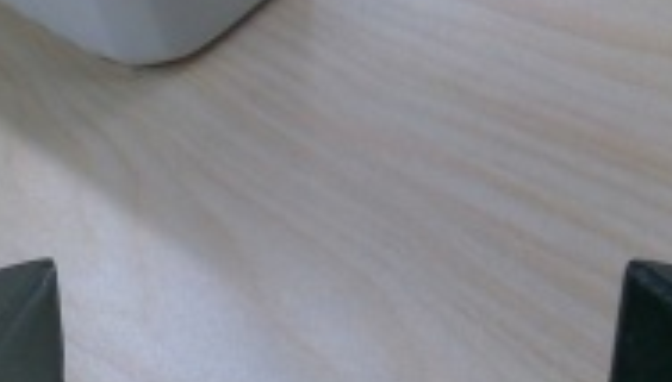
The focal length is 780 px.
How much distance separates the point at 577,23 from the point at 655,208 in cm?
5.5

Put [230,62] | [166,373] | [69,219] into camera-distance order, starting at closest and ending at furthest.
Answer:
1. [166,373]
2. [69,219]
3. [230,62]

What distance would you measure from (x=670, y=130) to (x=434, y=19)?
59 mm

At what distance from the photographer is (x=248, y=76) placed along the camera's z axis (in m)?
0.184

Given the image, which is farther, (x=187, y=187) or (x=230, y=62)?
(x=230, y=62)

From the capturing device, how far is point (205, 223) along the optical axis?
0.519ft

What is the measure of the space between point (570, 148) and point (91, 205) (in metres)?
0.101

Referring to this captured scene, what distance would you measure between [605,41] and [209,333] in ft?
0.367

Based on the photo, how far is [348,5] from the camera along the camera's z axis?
0.649ft

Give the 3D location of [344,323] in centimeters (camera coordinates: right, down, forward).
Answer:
(0.1, 2.4, 14.2)

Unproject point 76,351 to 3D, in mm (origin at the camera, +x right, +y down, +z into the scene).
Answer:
(-49, 30, 141)

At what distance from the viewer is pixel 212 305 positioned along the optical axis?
0.478 feet

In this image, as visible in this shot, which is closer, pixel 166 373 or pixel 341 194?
pixel 166 373

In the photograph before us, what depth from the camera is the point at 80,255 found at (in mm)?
155

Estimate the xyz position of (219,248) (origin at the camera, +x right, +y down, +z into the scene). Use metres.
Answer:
(-0.023, 0.012, 0.154)

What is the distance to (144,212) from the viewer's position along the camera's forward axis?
0.526 ft

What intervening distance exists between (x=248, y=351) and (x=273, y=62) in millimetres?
76

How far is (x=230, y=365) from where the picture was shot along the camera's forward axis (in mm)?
138

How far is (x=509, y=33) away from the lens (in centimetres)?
18.8

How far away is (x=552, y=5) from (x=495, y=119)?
40 millimetres

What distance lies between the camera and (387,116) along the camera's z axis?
17.4cm

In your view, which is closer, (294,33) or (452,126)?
(452,126)

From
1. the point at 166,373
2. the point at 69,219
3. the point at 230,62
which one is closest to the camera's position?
the point at 166,373
